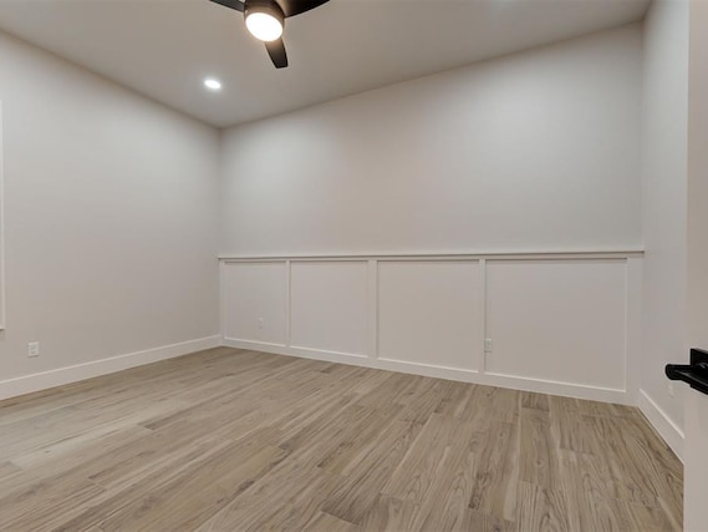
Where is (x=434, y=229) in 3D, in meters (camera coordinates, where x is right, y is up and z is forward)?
(0.75, 0.33, 3.02)

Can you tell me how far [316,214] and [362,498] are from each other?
9.05 feet

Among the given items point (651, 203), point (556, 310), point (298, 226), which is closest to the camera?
point (651, 203)

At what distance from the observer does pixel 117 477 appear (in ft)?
5.23

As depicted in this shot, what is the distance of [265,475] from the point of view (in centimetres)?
160

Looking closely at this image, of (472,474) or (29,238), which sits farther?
(29,238)

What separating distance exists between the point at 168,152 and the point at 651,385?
15.8ft

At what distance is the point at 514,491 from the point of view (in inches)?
57.3

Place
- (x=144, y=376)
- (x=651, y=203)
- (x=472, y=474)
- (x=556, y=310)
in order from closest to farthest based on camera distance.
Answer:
1. (x=472, y=474)
2. (x=651, y=203)
3. (x=556, y=310)
4. (x=144, y=376)

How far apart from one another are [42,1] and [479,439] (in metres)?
4.01

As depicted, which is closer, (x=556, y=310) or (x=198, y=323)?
(x=556, y=310)

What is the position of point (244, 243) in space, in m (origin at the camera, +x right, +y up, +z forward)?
(-1.37, 0.28, 4.16)

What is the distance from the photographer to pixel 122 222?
3339 mm

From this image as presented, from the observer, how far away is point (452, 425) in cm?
206

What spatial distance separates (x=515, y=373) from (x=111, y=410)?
3.05 m

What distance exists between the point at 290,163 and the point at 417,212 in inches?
64.8

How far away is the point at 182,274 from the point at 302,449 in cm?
284

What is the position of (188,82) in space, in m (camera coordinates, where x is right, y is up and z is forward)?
(-1.61, 1.78, 3.24)

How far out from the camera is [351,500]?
142 cm

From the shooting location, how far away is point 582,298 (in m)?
2.46

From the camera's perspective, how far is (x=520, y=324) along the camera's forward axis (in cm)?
266

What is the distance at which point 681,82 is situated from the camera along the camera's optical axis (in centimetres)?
170

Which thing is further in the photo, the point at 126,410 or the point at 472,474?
the point at 126,410
